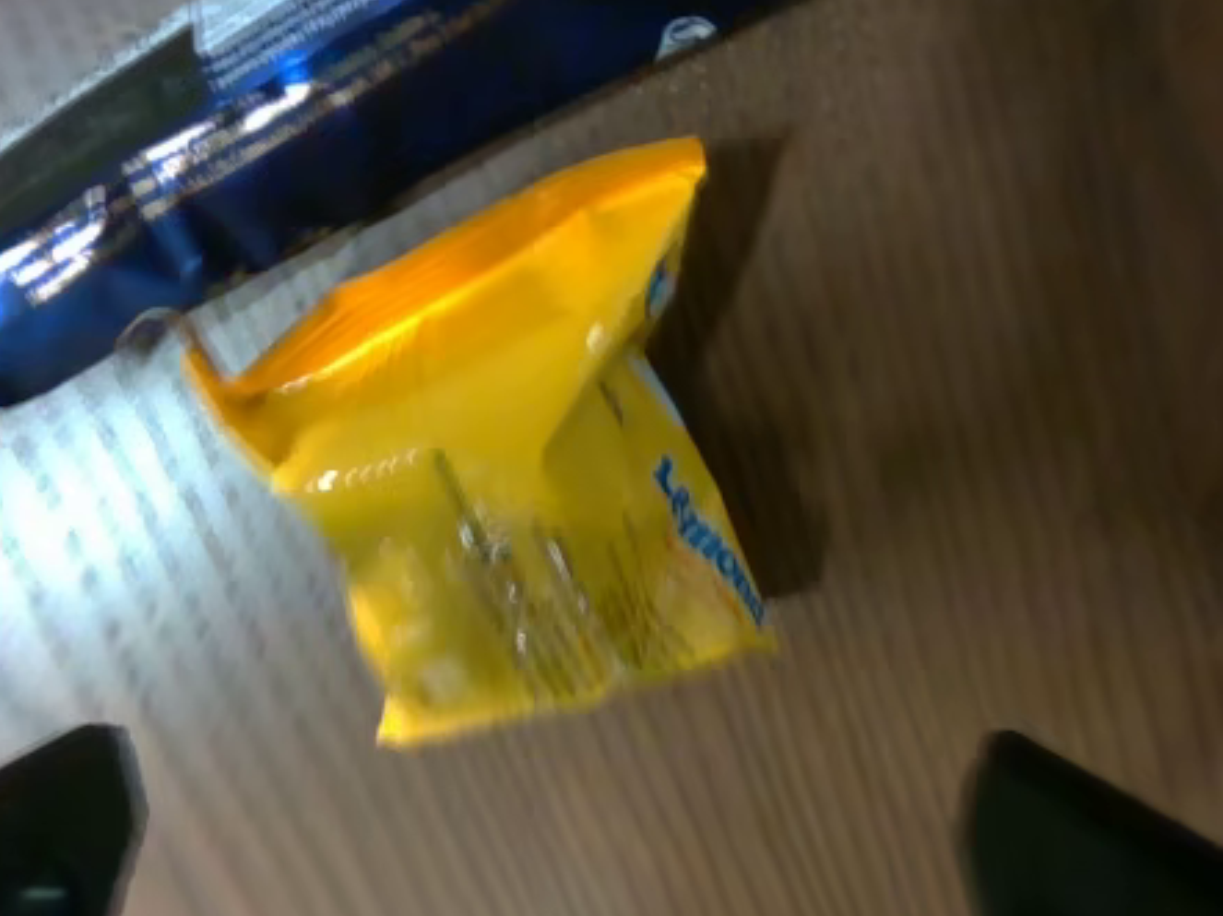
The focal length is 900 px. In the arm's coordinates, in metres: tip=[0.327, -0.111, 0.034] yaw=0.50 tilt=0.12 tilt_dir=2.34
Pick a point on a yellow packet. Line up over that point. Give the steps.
Yellow packet: pixel (457, 419)
Going straight down, the gripper lands at: (536, 696)
Offset right in the image ≈ -0.008 m
Offset up in the image ≈ 0.037 m
Image right, in the arm's axes = (cos(yaw), sin(yaw)) = (cos(0.50), sin(0.50)) = (0.878, 0.479)
Image up, in the arm's axes = (-sin(yaw), cos(yaw)) = (-0.479, 0.878)
Move = offset right × image right + offset up × image up = -0.008 × (0.878, 0.479) + 0.037 × (-0.479, 0.878) = (-0.025, 0.029) m
Goal = tip + move = (0.327, -0.111) + (-0.025, 0.029) = (0.302, -0.082) m
Length of the move = √((-0.025)² + 0.029²) = 0.038 m
Already lined up (within 0.02 m)? 0.038 ≥ 0.02, so no
